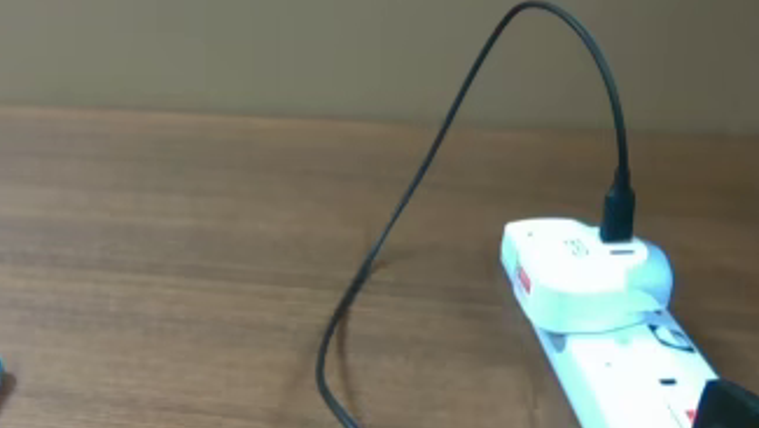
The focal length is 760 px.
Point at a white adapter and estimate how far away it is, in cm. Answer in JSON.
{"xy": [592, 286], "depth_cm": 34.8}
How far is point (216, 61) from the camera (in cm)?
64.3
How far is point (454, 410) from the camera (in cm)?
34.8
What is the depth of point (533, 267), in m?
0.366
